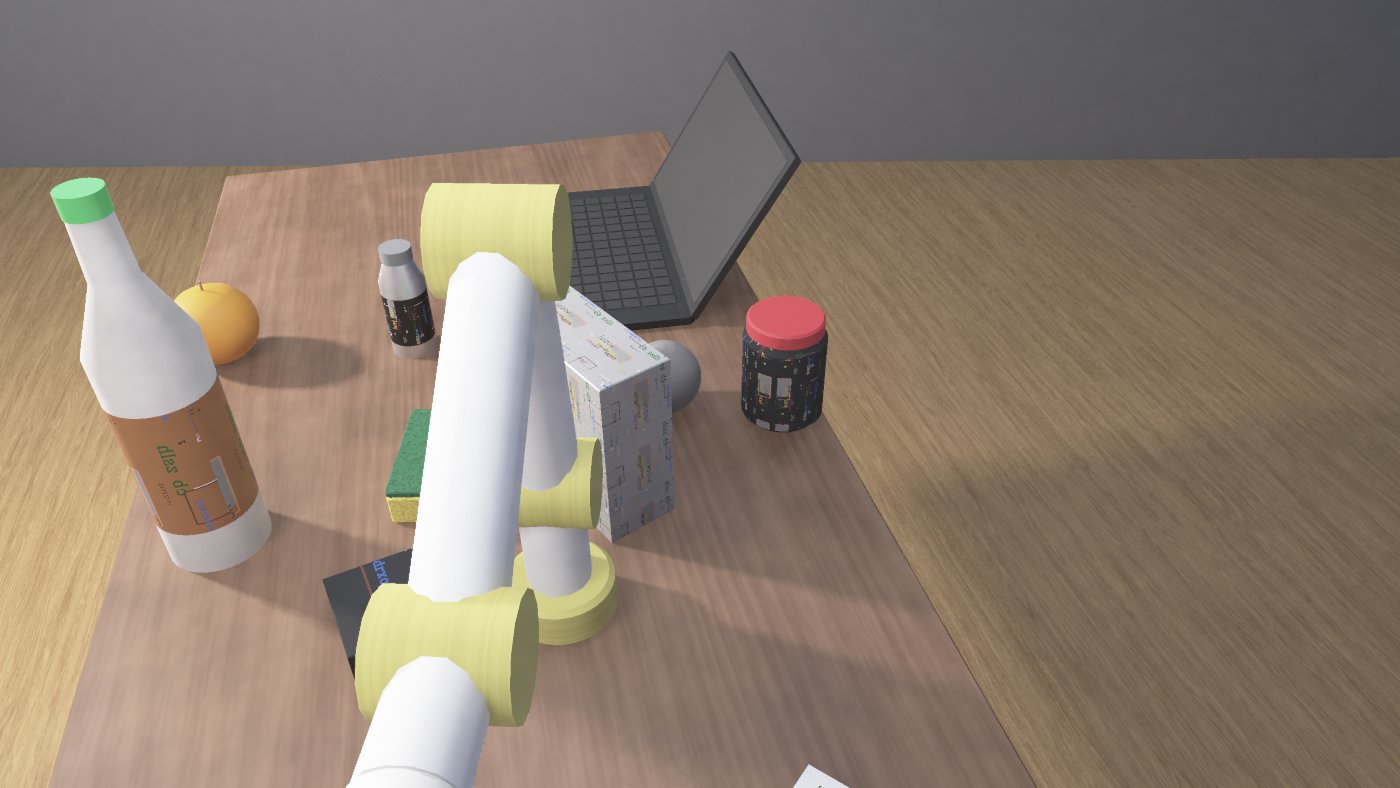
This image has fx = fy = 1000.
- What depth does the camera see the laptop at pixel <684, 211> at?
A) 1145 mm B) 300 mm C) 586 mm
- A
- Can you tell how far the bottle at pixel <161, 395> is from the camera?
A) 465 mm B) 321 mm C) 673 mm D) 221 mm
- C
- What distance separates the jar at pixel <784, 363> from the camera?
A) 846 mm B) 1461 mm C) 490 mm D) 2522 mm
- A
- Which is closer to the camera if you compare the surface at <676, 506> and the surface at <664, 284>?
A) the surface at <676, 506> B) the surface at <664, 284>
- A
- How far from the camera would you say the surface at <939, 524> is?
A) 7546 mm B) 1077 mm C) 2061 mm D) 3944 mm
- C
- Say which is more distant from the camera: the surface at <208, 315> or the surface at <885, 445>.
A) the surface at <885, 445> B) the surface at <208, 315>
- A
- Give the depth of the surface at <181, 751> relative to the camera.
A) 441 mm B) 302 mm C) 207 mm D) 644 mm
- D
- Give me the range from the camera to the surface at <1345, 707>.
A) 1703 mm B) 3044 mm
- A
